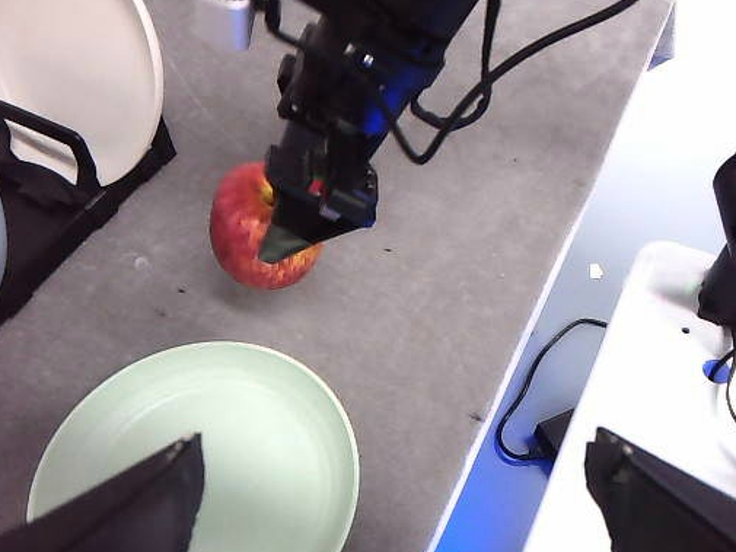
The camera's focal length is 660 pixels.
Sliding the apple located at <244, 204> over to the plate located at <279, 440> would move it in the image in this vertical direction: down.
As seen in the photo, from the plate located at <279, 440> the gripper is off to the right.
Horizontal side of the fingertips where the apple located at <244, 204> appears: left
